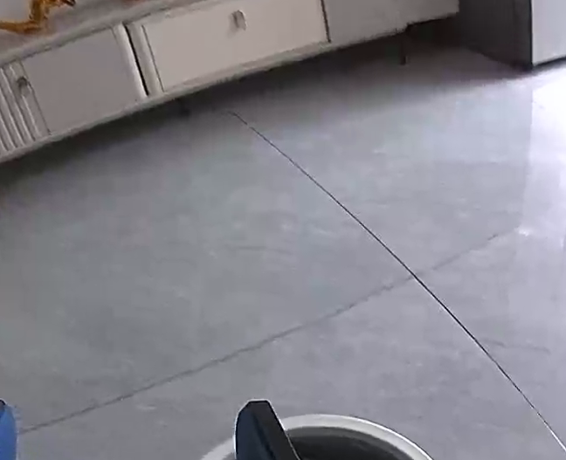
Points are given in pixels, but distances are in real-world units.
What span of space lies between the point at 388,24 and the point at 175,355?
4.447 feet

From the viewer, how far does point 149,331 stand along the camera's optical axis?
3.078ft

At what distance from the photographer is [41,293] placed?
105.8 centimetres

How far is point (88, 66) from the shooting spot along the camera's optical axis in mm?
1361

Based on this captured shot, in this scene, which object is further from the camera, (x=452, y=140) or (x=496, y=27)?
(x=496, y=27)

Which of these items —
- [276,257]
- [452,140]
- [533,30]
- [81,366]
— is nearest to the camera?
[81,366]

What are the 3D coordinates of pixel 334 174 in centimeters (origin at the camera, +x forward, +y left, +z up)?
(129.6, -12.6, 13.4)

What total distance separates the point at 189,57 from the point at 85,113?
0.342 metres

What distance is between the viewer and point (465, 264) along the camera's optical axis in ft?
3.290

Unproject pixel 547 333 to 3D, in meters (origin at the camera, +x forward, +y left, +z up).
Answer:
(0.844, -0.471, -0.161)

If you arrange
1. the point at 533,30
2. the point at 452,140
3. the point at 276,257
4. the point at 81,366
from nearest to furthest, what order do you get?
the point at 81,366 → the point at 276,257 → the point at 452,140 → the point at 533,30

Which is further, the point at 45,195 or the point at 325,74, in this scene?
the point at 325,74

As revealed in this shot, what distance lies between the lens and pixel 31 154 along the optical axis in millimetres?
1608

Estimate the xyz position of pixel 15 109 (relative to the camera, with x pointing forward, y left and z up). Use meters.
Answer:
(1.314, 0.710, 0.346)

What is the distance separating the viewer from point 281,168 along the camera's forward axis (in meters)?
1.346

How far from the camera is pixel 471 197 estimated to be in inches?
45.94

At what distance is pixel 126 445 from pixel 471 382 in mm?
545

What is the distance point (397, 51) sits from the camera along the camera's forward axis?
75.07 inches

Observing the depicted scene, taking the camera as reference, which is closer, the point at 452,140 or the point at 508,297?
the point at 508,297

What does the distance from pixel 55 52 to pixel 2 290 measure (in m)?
0.659

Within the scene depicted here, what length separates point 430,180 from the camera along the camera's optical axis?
1.234 meters

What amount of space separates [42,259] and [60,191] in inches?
12.00

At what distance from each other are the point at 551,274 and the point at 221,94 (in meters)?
1.196
